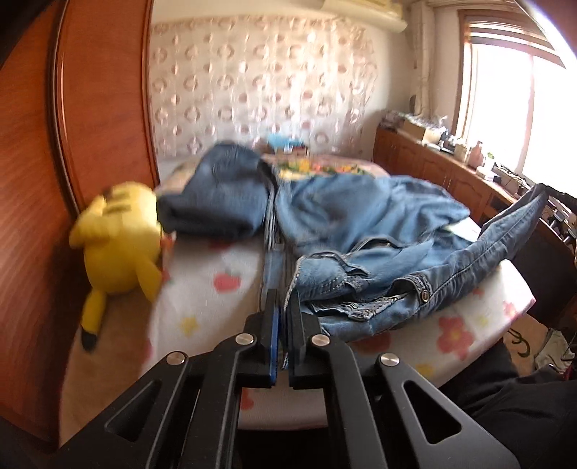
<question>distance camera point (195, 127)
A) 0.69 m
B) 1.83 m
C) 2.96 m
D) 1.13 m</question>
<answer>B</answer>
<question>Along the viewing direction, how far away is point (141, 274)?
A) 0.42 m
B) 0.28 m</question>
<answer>A</answer>
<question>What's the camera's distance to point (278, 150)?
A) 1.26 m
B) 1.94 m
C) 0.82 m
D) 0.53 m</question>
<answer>B</answer>
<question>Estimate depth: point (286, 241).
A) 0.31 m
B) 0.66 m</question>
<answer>A</answer>
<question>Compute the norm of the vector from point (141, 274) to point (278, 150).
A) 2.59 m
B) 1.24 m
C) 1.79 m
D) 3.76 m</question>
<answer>C</answer>
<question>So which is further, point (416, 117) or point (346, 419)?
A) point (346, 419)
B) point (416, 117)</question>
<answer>B</answer>
